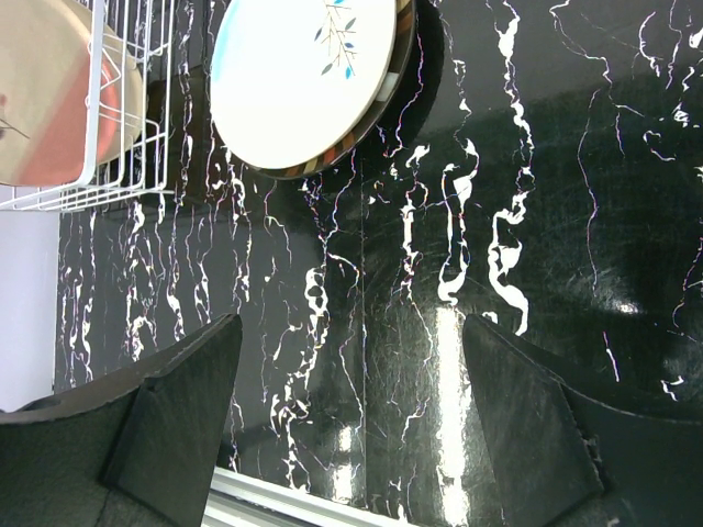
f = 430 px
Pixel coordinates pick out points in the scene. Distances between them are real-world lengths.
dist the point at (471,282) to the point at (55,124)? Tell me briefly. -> My estimate is 459 mm.
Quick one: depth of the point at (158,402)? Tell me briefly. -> 87 mm.
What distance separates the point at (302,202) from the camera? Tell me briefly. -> I'd estimate 406 mm.
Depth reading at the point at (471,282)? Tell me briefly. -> The camera is 311 mm from the point at (471,282).
